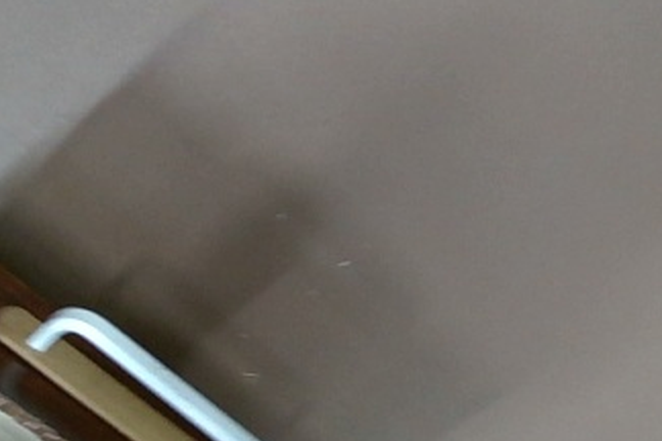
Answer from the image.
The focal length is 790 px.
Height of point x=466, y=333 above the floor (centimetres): 0.0
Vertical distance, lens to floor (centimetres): 49.3
